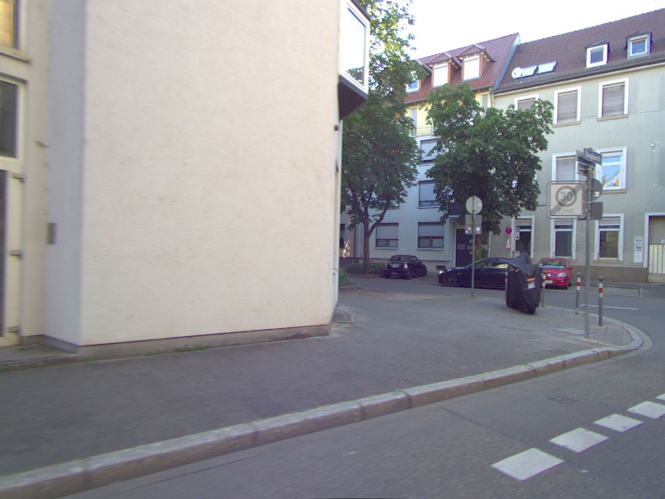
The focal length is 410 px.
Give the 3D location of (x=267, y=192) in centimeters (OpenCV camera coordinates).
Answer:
(-97, -81, 620)

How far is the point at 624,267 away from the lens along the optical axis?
73.5 feet

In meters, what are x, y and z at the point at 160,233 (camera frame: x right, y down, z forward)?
(-2.23, -0.20, 5.49)

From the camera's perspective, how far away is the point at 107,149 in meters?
5.18

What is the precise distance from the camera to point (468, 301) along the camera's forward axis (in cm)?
1159

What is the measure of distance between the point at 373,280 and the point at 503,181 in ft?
28.5

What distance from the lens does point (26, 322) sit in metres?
5.61

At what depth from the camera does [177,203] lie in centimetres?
558

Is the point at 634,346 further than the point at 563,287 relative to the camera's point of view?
No

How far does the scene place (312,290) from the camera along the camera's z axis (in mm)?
6638

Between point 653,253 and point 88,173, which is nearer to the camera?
point 88,173

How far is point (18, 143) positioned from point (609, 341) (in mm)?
9448

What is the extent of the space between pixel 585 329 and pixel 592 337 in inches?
26.7

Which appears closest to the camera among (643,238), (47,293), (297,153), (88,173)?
(88,173)

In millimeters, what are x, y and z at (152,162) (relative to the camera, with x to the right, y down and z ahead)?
(-2298, -1067, 5434)

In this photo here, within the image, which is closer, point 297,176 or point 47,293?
point 47,293

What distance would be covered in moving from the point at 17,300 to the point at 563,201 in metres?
8.61

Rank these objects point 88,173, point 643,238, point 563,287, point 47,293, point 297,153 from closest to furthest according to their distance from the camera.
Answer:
1. point 88,173
2. point 47,293
3. point 297,153
4. point 563,287
5. point 643,238

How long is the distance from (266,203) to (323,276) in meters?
1.47

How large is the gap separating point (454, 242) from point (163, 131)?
26.3m

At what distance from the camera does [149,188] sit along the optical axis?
5.41 m

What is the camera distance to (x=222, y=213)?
19.4ft

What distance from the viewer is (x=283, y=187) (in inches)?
250
